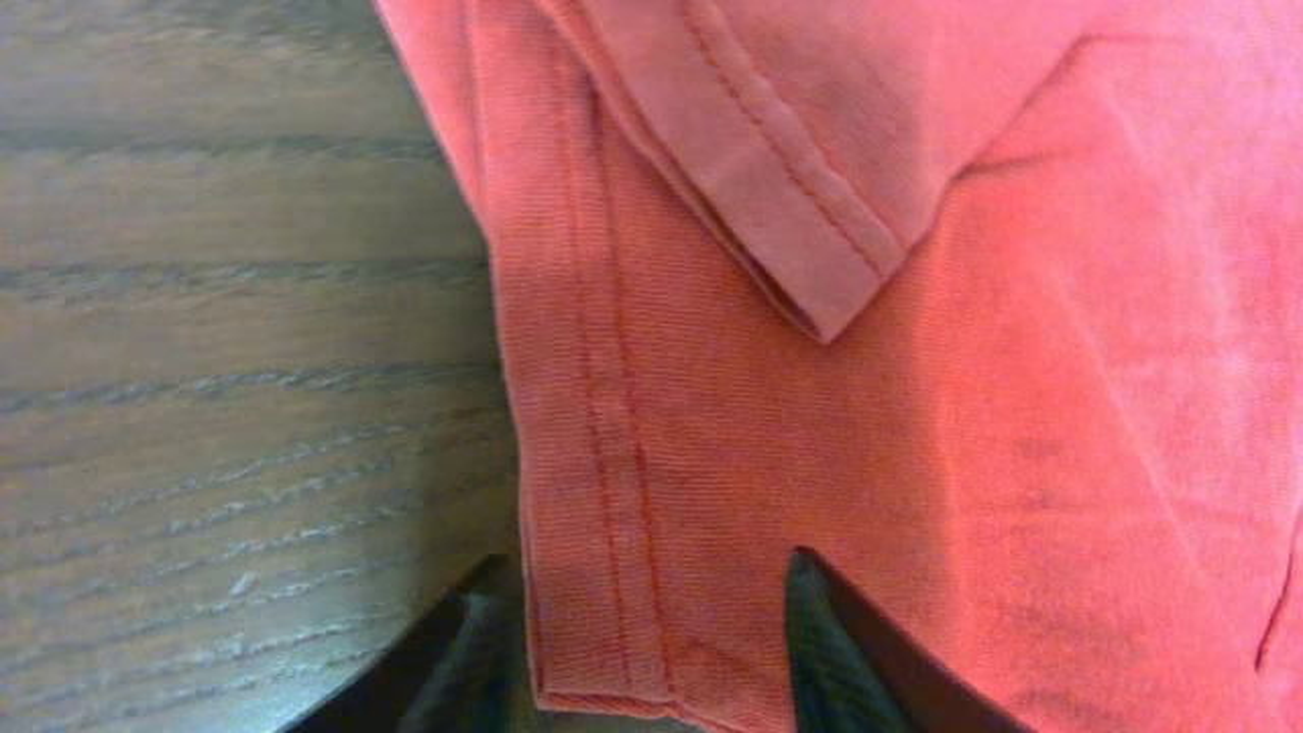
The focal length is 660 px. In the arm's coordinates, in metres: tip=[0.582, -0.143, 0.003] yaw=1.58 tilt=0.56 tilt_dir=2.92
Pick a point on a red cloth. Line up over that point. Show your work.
Red cloth: at (988, 176)
Going straight down, the gripper lands at: (642, 604)
Offset right in the picture ≈ 0.055 m
Offset up in the picture ≈ 0.066 m
Picture right, in the arm's axes = (cos(yaw), sin(yaw)) = (cos(1.58), sin(1.58)) = (-0.009, 1.000)
Picture up, in the arm's axes = (-sin(yaw), cos(yaw)) = (-1.000, -0.009)
Move = offset right × picture right + offset up × picture up = 0.055 × (-0.009, 1.000) + 0.066 × (-1.000, -0.009) = (-0.066, 0.054) m
Target = tip + move = (0.582, -0.143) + (-0.066, 0.054) = (0.516, -0.089) m
Length of the move = √((-0.066)² + 0.054²) = 0.085 m
Lined up to begin with (within 0.02 m)? 0.085 ≥ 0.02, so no
